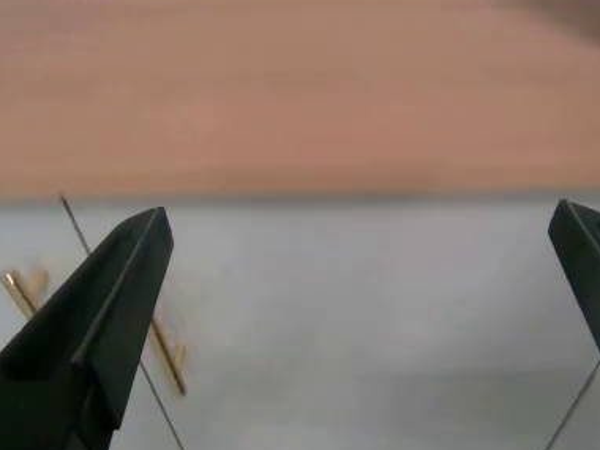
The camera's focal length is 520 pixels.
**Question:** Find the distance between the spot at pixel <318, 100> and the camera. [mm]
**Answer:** around 327 millimeters

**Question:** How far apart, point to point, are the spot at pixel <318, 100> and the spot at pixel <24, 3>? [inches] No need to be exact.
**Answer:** around 14 inches

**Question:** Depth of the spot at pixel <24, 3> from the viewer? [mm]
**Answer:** around 504 millimeters

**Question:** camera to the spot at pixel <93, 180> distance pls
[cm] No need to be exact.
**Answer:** around 28 centimeters

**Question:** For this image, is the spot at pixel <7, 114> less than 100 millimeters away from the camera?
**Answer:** no

